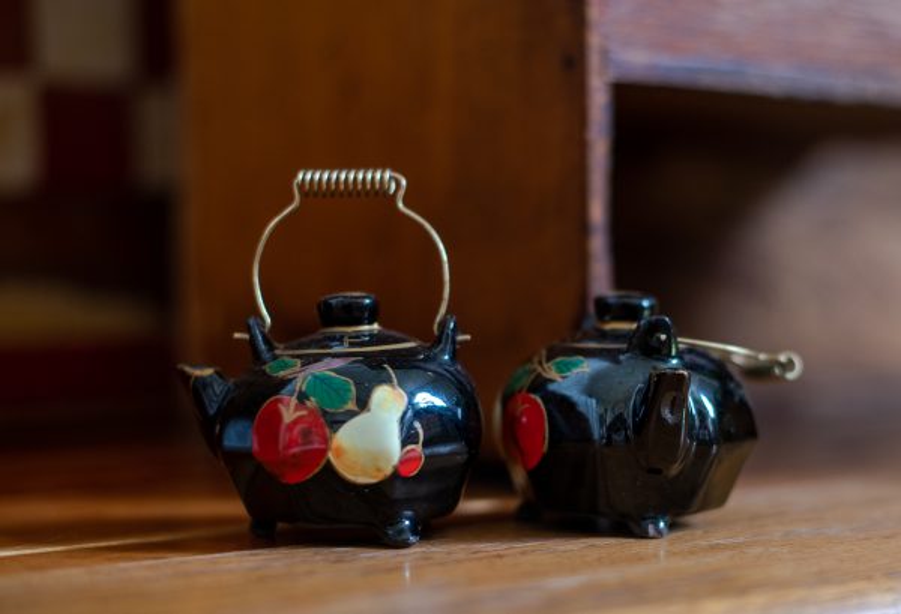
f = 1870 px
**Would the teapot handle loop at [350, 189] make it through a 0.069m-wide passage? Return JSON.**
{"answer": true}

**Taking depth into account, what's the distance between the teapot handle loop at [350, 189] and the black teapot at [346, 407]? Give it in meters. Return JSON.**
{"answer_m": 0.051}

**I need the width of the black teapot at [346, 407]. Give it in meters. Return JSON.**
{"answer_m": 0.056}

